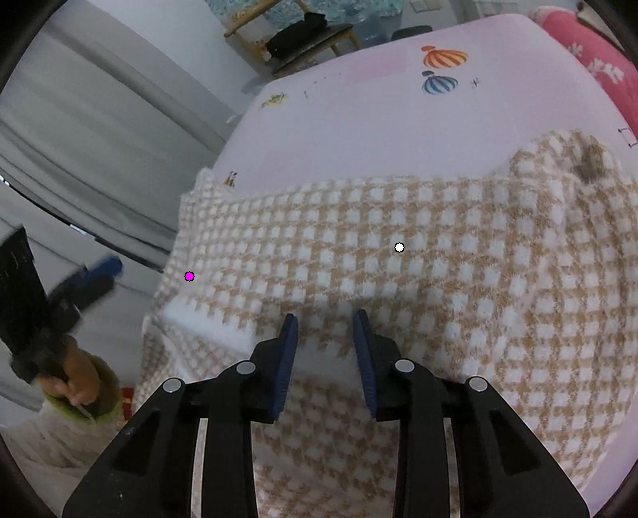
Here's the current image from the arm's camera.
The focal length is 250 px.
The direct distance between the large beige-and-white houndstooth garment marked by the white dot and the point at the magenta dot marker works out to nineteen centimetres.
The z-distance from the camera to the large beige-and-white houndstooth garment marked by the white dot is twelve centimetres.
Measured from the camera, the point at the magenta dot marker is twenty-one centimetres away.
